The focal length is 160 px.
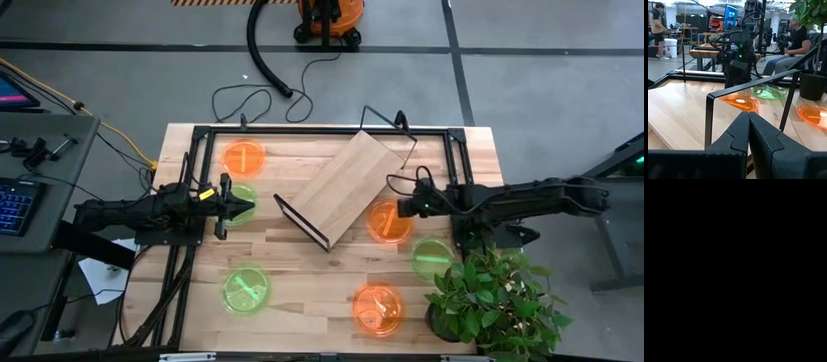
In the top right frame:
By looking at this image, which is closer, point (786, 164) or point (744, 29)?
point (786, 164)

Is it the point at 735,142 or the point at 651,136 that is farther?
the point at 651,136

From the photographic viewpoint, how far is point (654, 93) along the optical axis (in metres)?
0.49

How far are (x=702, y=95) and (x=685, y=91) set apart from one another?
0.07 m

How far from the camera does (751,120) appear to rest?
0.09 metres

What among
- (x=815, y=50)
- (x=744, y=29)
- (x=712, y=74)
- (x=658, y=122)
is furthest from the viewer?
(x=712, y=74)

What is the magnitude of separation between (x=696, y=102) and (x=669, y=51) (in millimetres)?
5174

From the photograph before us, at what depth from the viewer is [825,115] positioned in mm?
516

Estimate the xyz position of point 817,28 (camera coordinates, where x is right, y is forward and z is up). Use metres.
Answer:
(0.272, 0.548, 0.209)

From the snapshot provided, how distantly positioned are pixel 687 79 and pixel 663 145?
464mm

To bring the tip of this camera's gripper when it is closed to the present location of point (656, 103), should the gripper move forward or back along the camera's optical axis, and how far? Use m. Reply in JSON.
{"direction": "forward", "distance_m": 0.316}

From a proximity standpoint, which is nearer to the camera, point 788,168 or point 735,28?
point 788,168

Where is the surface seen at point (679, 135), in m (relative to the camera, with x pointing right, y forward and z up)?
(-0.114, 0.311, -0.089)

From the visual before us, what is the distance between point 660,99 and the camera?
0.45 meters

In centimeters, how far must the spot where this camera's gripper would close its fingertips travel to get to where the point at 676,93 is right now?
43.7

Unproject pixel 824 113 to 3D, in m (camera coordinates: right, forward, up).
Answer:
(0.289, 0.534, -0.078)

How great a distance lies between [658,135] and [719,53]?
0.34m

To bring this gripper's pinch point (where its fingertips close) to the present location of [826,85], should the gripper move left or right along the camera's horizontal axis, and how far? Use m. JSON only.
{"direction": "right", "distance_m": 0.333}

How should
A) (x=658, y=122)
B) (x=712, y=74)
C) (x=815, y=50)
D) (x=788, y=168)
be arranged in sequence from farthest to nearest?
(x=712, y=74)
(x=815, y=50)
(x=658, y=122)
(x=788, y=168)

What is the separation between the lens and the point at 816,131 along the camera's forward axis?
0.43 metres

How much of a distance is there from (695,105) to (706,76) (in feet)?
1.25

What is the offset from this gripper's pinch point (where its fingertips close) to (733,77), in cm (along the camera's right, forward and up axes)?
(-2.2, 44.9, 6.0)

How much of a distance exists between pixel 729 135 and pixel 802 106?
1.802 ft

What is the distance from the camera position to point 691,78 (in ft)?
2.53

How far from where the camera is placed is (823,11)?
0.49 metres

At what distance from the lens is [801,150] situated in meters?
0.06

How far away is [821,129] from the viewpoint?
44.4 centimetres
